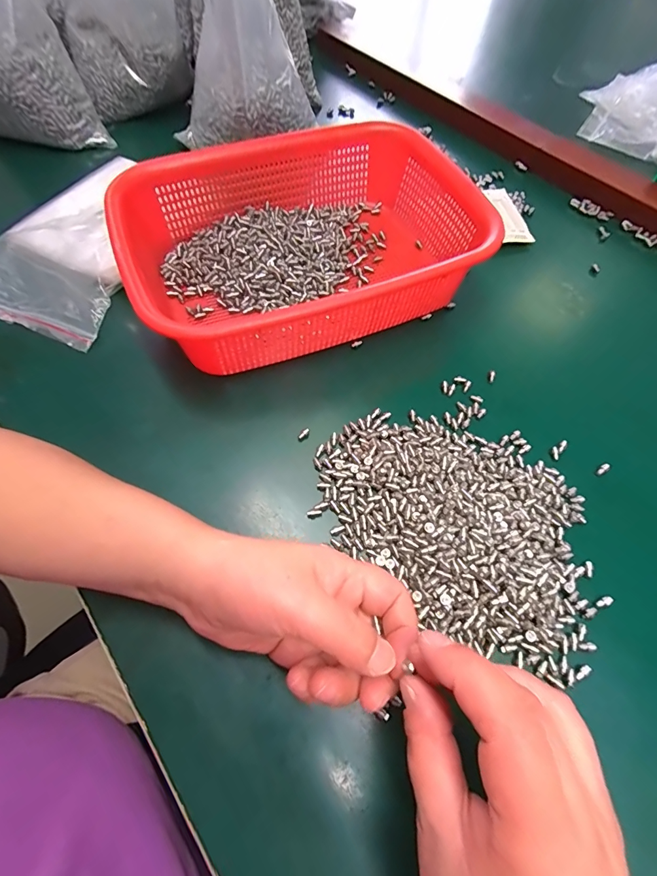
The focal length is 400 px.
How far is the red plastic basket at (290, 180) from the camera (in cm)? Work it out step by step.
Endpoints: (125, 292), (490, 202)
Actual span ≈ 32.3 cm
Span in pixels = sqrt((490 - 125)^2 + (292 - 202)^2) = 376 px
Distance = focal length * actual span / span in pixels = 400 * 32.3 / 376 = 34.4 cm
